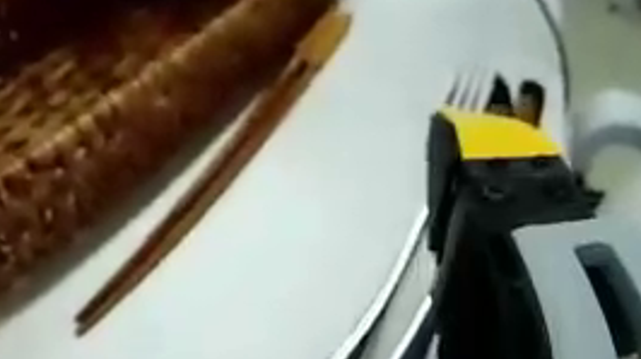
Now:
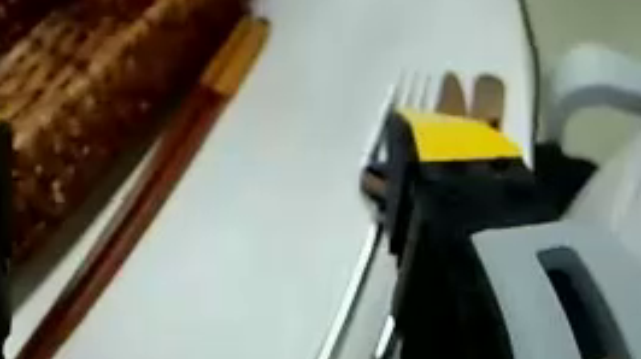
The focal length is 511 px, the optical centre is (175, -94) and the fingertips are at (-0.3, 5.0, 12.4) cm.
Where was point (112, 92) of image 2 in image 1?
[205, 61]
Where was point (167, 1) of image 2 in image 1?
out of view
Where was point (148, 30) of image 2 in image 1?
[242, 11]
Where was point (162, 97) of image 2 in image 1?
[256, 66]
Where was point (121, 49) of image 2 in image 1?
[215, 26]
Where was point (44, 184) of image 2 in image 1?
[133, 139]
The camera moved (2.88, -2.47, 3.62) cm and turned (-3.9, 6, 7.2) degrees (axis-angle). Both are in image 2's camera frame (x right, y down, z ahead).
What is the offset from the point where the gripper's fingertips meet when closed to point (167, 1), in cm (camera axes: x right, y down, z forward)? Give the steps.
Match in image 1: out of view, so can't triangulate
Depth by eye ≈ 19.7 cm
Right of the camera = (x − centre x) × depth ÷ focal length = (167 − 175) × 19.7 ÷ 511 = -0.3 cm
Down from the camera = (y − centre y) × depth ÷ focal length = (1 − (-94)) × 19.7 ÷ 511 = 3.7 cm
Offset = (right, down, depth) − fingertips = (-0.3, 3.7, 19.7) − (-0.3, 5.0, 12.4) = (0.0, -1.3, 7.3) cm
Between the fingers? no
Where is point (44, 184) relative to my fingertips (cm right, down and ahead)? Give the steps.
Match in image 1: (133, 139)
Lens distortion: too large to triangulate
Depth by eye ≈ 14.0 cm
Right of the camera ≈ -4.1 cm
Down from the camera ≈ 8.7 cm
Offset = (right, down, depth) − fingertips = (-4.1, 8.7, 14.0) − (-0.3, 5.0, 12.4) = (-3.8, 3.7, 1.6) cm
Between the fingers? no
